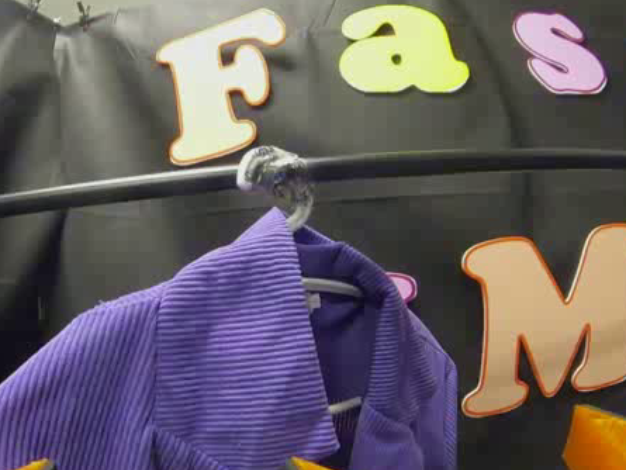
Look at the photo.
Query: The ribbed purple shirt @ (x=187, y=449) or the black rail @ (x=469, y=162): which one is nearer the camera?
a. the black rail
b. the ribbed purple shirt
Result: b
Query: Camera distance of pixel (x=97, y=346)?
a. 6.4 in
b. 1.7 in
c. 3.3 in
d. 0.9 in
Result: a
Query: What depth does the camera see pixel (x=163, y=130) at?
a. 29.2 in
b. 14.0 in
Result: a
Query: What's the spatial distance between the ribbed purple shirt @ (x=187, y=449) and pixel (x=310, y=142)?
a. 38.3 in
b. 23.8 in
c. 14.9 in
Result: b
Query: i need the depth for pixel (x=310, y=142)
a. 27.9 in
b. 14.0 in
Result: a
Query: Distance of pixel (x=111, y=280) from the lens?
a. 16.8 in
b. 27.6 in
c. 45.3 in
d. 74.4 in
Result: b
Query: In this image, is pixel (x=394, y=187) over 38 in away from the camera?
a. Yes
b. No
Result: b
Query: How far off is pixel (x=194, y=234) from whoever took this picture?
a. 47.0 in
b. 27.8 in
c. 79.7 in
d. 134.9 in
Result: b
